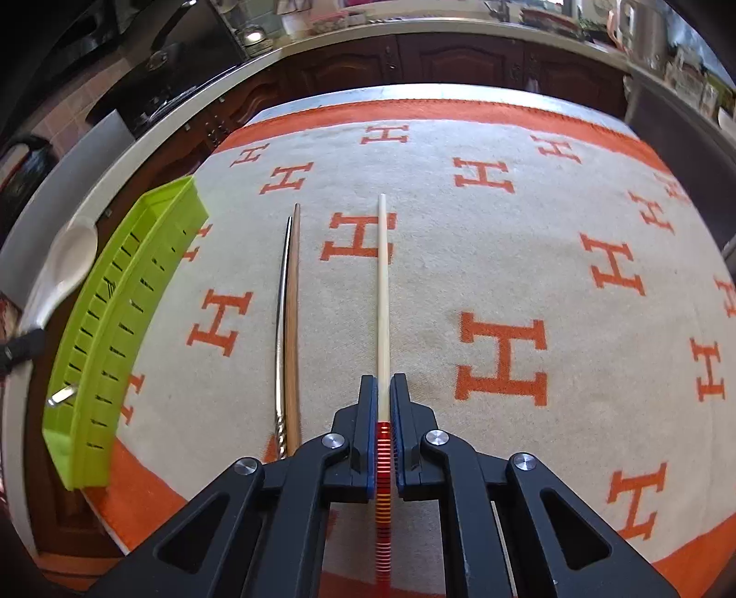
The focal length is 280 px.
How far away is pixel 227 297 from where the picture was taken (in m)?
0.175

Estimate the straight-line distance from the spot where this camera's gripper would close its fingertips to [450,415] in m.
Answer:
0.033

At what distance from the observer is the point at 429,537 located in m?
0.094

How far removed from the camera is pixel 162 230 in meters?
0.179

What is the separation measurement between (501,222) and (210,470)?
235 mm

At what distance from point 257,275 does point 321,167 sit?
125 millimetres

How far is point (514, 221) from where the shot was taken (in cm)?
16.6

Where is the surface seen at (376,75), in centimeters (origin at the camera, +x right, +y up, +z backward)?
(-1.3, 72.6, -62.0)

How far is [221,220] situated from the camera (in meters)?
0.223

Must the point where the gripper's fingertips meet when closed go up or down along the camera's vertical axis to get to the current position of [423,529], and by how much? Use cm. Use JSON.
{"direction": "down", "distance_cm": 5.7}

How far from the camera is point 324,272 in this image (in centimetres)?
16.9

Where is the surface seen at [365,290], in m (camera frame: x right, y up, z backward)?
(-0.008, 0.014, -0.158)

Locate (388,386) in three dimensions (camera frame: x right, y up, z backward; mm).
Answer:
(3, -32, -124)

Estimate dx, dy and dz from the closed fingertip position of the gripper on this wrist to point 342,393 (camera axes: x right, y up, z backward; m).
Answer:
(-0.020, -0.001, -0.004)

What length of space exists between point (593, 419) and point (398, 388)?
0.101 m

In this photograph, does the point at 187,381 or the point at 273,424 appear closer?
the point at 273,424

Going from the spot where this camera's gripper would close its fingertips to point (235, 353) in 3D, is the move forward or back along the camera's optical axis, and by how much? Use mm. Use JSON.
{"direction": "forward", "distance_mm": 24}

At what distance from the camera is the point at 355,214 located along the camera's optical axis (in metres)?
0.190

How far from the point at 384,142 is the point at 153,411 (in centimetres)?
30.3

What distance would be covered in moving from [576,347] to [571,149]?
225 mm

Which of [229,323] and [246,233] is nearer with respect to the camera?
[229,323]

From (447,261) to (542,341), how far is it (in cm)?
7.0

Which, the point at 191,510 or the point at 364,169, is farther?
the point at 364,169

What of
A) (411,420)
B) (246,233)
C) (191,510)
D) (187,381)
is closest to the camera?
(191,510)

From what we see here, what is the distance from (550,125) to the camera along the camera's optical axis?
23.0cm

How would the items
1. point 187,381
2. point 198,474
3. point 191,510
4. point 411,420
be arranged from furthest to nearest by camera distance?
point 187,381 > point 198,474 > point 411,420 > point 191,510

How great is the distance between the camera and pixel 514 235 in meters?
0.161
